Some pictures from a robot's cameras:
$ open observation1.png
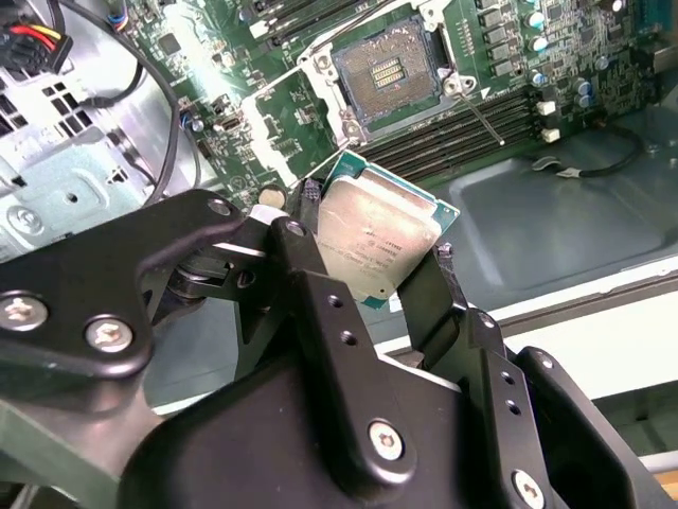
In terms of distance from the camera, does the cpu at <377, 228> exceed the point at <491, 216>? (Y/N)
N.

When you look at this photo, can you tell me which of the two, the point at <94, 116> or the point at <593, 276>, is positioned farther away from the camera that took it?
The more distant is the point at <94, 116>.

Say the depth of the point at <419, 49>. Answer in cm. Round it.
The depth is 26 cm.

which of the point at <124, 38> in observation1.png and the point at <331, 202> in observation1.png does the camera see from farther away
The point at <124, 38> in observation1.png, it's more distant.

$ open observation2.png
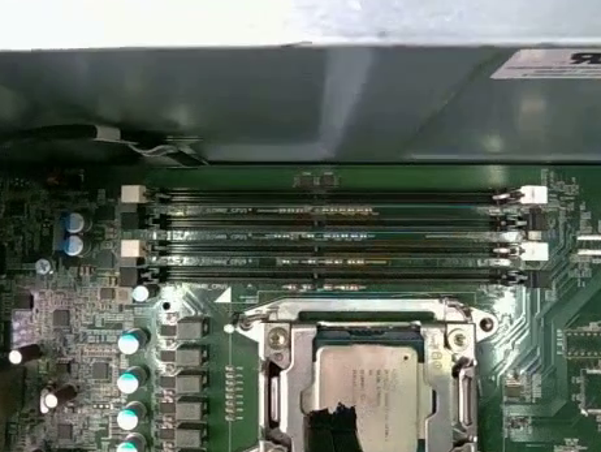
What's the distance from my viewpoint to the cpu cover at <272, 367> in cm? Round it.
Maybe 20 cm.

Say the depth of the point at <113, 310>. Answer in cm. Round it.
Estimated at 20 cm.

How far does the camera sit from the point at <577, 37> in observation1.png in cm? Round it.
Approximately 26 cm.

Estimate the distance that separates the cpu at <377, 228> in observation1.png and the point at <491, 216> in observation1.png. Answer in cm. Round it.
approx 15 cm

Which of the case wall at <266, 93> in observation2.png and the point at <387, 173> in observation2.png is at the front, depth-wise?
It's the case wall at <266, 93> in observation2.png.

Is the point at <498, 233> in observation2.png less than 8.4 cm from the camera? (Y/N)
N.

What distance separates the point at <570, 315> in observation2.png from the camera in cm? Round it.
20 cm, roughly.

